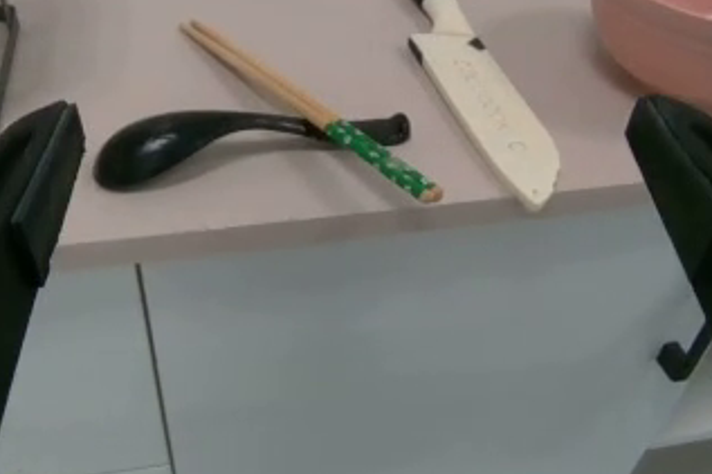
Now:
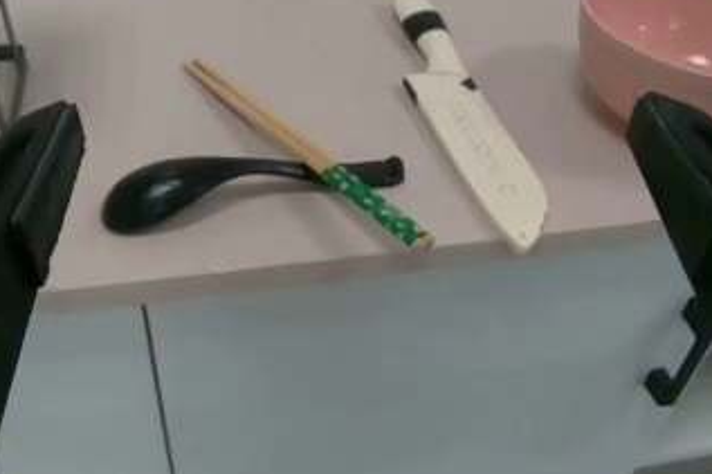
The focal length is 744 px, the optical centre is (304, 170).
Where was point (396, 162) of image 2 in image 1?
[402, 120]
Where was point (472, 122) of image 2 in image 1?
[480, 81]
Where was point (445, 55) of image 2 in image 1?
[451, 15]
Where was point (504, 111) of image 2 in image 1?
[513, 70]
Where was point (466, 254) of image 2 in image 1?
[476, 212]
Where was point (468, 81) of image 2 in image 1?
[475, 42]
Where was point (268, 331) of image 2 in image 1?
[268, 294]
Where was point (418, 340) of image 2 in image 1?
[424, 306]
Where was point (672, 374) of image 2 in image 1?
[686, 348]
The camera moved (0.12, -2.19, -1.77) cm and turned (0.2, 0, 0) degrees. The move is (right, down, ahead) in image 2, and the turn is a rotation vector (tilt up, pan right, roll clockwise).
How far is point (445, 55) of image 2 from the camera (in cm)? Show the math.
Same point in image 1: (451, 15)
Lens distortion: small
With the camera's turn undone = (451, 15) rotated by (-0.2, 0, 0) degrees = (451, 18)
Shift in y = 18 - 55 = -37 px
Pixels from centre = 18 - 170 = -152 px
Depth = (focal length * move down - pixels from centre * move ahead) / shift = (744 * (-2.19) - (-152) * (-1.77)) / (-37) = (-1629.36 - 269.04) / (-37) = -1898.4 / (-37) = 51.3 cm
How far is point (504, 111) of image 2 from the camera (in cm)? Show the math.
Same point in image 1: (513, 70)
Lens distortion: small
With the camera's turn undone = (513, 70) rotated by (-0.2, 0, 0) degrees = (513, 73)
Shift in y = 73 - 111 = -38 px
Pixels from centre = 73 - 170 = -97 px
Depth = (focal length * move down - pixels from centre * move ahead) / shift = (744 * (-2.19) - (-97) * (-1.77)) / (-38) = (-1629.36 - 171.69) / (-38) = -1801.05 / (-38) = 47.4 cm
